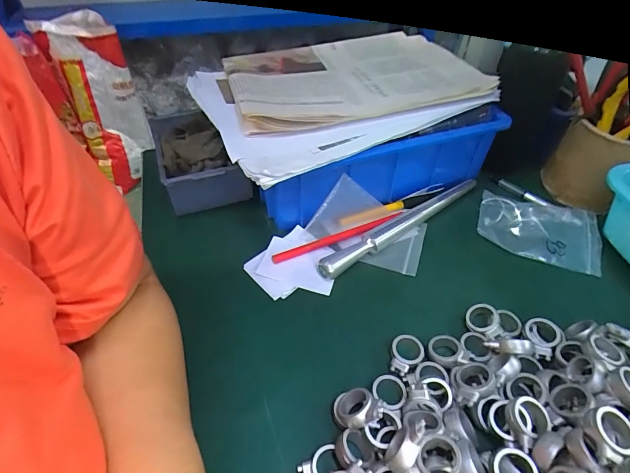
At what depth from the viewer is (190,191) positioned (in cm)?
40.1

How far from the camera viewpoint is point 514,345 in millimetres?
276

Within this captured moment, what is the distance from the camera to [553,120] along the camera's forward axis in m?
0.423

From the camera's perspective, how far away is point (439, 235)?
39.8 centimetres

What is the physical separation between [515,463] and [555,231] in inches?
10.00

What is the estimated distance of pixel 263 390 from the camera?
277 millimetres

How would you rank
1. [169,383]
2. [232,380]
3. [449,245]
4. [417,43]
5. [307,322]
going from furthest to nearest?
[417,43] > [449,245] > [307,322] > [232,380] > [169,383]

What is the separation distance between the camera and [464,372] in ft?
0.910

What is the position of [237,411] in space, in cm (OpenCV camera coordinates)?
(-5.5, 12.6, 26.3)

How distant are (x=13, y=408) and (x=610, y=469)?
29.3 cm

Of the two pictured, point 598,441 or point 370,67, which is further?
point 370,67

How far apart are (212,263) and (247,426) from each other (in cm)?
17.4

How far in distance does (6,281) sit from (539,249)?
1.366ft

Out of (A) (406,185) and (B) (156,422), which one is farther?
(A) (406,185)

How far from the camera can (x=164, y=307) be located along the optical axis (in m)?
0.270

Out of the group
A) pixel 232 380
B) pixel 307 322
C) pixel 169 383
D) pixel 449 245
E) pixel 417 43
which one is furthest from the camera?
pixel 417 43

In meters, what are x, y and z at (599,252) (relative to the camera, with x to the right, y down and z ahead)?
(0.291, 0.017, 0.374)

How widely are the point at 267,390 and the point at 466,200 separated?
309 mm

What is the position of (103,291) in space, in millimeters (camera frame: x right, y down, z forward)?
(-111, 29, 192)

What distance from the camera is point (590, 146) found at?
1.276 feet

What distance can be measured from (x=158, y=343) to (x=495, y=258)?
32.4 cm

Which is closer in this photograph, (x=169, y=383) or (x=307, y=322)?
(x=169, y=383)

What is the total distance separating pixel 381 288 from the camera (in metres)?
0.351
